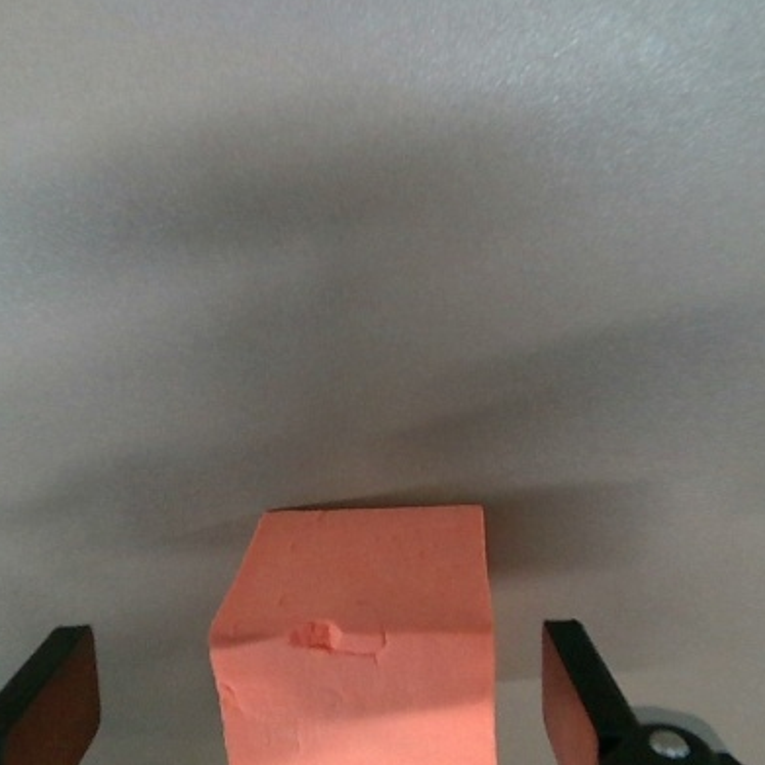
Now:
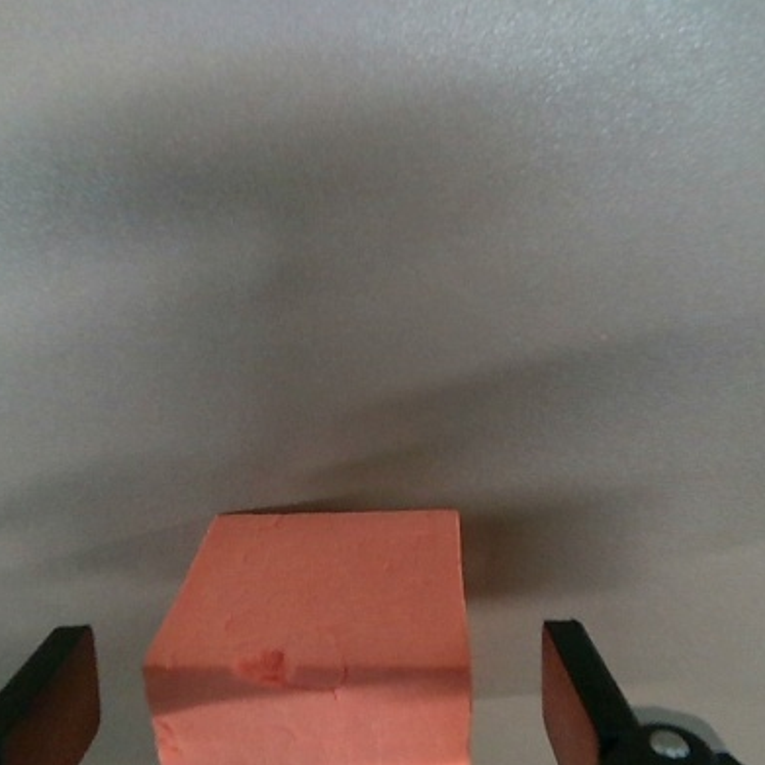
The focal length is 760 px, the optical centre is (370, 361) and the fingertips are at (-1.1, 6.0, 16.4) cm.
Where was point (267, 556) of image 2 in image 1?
[312, 545]
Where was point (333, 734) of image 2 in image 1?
[374, 695]
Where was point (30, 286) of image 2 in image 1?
[102, 309]
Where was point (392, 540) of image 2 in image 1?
[422, 531]
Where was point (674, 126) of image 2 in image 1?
[668, 160]
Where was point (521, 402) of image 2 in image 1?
[537, 406]
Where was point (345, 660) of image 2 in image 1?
[383, 630]
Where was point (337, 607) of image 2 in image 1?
[376, 586]
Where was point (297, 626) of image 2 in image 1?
[341, 602]
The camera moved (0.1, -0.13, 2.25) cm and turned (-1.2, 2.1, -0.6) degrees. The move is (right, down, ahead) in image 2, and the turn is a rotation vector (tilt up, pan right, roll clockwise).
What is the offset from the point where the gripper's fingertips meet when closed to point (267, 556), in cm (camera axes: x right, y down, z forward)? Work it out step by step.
Match in image 1: (312, 545)
Lens distortion: small
Without the rotation = (312, 545) rotated by (1.2, -2.1, 0.6) degrees = (282, 528)
Parallax in y = 528 − 556 = -28 px
Pixels from centre = 528 − 361 = 167 px
Depth = (focal length × move down − pixels from centre × move ahead) ÷ parallax = (760 × (-0.13) − 167 × 2.25) ÷ (-28) = (-98.8 − 375.75) ÷ (-28) = -474.55 ÷ (-28) = 16.9 cm
Right of the camera = (x − centre x) × depth ÷ focal length = (267 − 370) × 16.9 ÷ 760 = -2.3 cm
Down from the camera = (y − centre y) × depth ÷ focal length = (556 − 361) × 16.9 ÷ 760 = 4.3 cm
Offset = (right, down, depth) − fingertips = (-2.3, 4.3, 16.9) − (-1.1, 6.0, 16.4) = (-1.2, -1.7, 0.5) cm
Between the fingers? maybe
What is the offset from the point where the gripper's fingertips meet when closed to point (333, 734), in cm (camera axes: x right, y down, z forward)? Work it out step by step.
Match in image 1: (374, 695)
Lens distortion: small
Without the rotation = (374, 695) rotated by (1.2, -2.1, 0.6) degrees = (343, 676)
Parallax in y = 676 − 734 = -58 px
Pixels from centre = 676 − 361 = 315 px
Depth = (focal length × move down − pixels from centre × move ahead) ÷ parallax = (760 × (-0.13) − 315 × 2.25) ÷ (-58) = (-98.8 − 708.75) ÷ (-58) = -807.55 ÷ (-58) = 13.9 cm
Right of the camera = (x − centre x) × depth ÷ focal length = (333 − 370) × 13.9 ÷ 760 = -0.7 cm
Down from the camera = (y − centre y) × depth ÷ focal length = (734 − 361) × 13.9 ÷ 760 = 6.8 cm
Offset = (right, down, depth) − fingertips = (-0.7, 6.8, 13.9) − (-1.1, 6.0, 16.4) = (0.4, 0.8, -2.5) cm
Between the fingers? maybe
